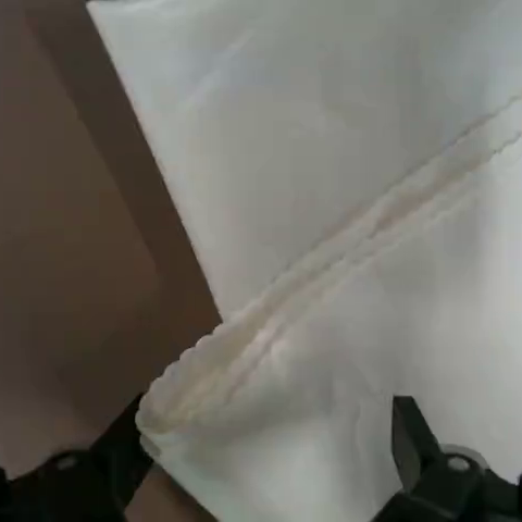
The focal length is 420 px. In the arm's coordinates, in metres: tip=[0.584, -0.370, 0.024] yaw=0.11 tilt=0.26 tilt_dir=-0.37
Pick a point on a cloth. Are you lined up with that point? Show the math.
Cloth: pixel (481, 293)
Spot straight below the gripper: (274, 391)
Offset right in the image ≈ 0.092 m
Offset up in the image ≈ 0.032 m
Image right, in the arm's axes = (cos(yaw), sin(yaw)) = (cos(0.11), sin(0.11)) = (0.994, 0.110)
Image up, in the arm's axes = (-sin(yaw), cos(yaw)) = (-0.110, 0.994)
Move = offset right * image right + offset up * image up = 0.092 * (0.994, 0.110) + 0.032 * (-0.110, 0.994) = (0.088, 0.042) m
New position = tip + move = (0.584, -0.370) + (0.088, 0.042) = (0.672, -0.328) m
Distance to move = sqrt(0.088^2 + 0.042^2) = 0.098 m
Lined up (within 0.02 m)? 0.098 >= 0.02, so no
